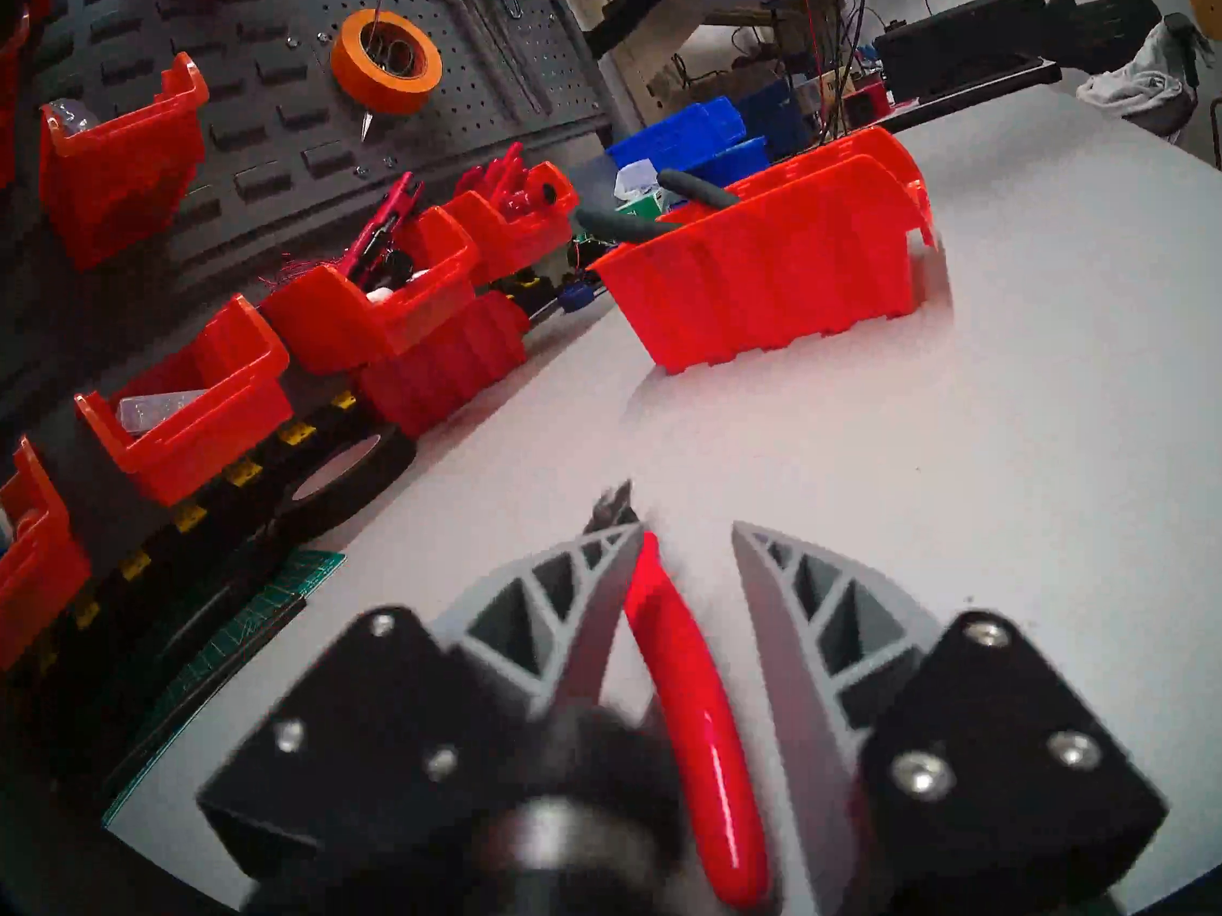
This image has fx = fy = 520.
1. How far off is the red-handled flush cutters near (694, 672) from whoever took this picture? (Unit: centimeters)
The red-handled flush cutters near (694, 672) sits about 10.7 centimeters away.
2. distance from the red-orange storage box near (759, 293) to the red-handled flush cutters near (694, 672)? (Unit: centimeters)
About 18.0 centimeters.
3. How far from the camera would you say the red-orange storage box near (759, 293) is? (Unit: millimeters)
249 millimeters from the camera.
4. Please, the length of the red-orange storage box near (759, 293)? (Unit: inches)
I make the red-orange storage box near (759, 293) about 5.9 inches.
